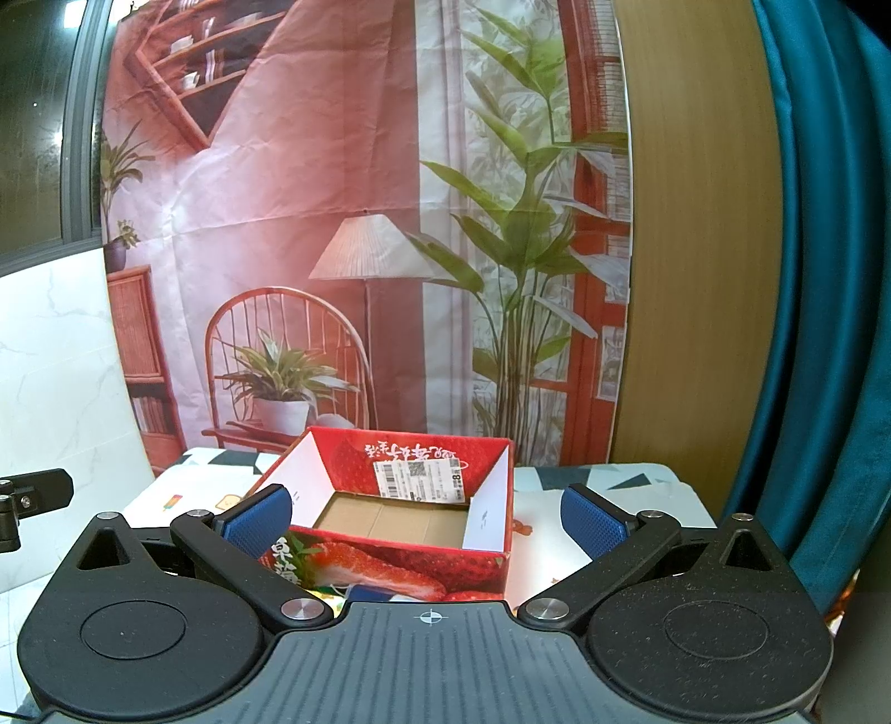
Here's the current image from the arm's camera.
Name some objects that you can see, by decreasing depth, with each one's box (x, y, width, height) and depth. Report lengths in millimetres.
- printed backdrop curtain: [101, 0, 530, 468]; 704 mm
- red cardboard box: [250, 428, 263, 173]; 592 mm

